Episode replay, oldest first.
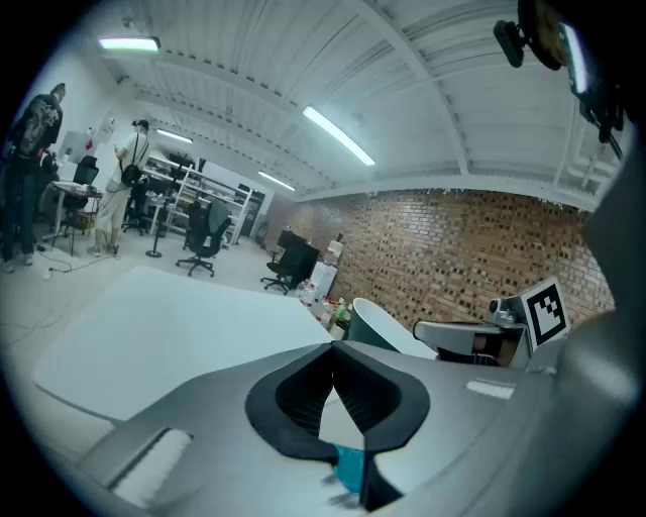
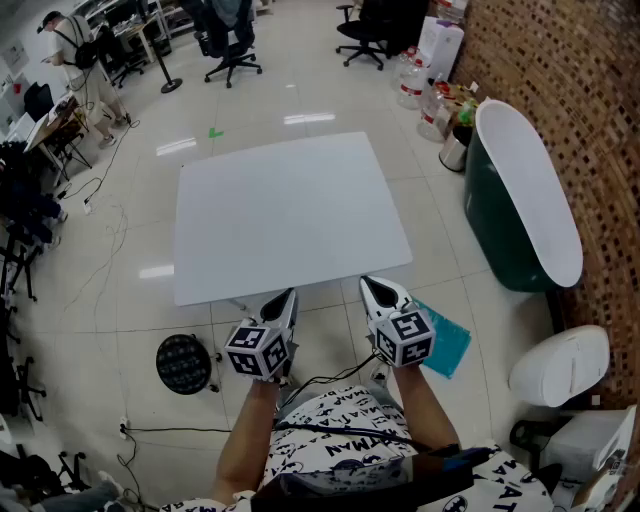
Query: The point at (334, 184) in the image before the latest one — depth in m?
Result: 3.75
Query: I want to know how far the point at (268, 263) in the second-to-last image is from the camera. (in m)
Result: 2.74
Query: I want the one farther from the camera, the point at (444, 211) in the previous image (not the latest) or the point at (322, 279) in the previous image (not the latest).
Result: point at (322, 279) in the previous image (not the latest)
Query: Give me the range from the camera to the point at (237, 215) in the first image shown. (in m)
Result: 4.12
